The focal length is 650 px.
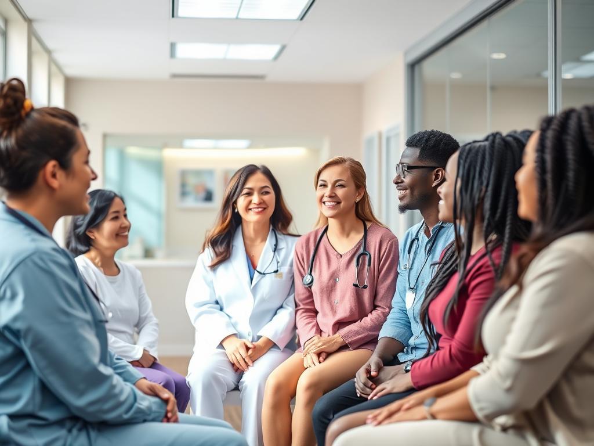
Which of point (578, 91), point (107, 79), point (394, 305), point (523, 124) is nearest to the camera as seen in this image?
point (394, 305)

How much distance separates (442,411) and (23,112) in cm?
138

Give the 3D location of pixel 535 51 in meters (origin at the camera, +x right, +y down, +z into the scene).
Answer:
(1.59, -1.14, 4.34)

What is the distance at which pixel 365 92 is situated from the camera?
25.1 ft

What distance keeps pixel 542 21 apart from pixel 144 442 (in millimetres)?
3662

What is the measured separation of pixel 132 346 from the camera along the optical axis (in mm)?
3109

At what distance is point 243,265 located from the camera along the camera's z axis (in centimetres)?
338

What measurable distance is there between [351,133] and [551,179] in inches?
247

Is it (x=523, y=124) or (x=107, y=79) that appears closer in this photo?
(x=523, y=124)

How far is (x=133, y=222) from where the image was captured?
7.65 m

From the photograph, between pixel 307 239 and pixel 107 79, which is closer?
pixel 307 239

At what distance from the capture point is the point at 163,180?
7.84m

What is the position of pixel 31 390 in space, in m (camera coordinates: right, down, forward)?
(-0.67, 0.42, 1.64)

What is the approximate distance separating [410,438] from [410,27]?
439 centimetres

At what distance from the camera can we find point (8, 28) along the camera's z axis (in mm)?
5020

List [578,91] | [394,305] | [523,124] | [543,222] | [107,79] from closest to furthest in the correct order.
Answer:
[543,222] < [394,305] < [578,91] < [523,124] < [107,79]

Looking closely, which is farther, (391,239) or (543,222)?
(391,239)

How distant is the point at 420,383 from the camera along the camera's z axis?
2156 mm

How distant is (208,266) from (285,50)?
3.34 m

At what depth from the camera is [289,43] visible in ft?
19.5

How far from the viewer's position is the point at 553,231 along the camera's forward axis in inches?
61.1

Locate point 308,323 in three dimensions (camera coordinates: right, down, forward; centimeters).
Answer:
(5, 48, 311)

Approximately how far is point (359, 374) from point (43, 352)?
130 cm
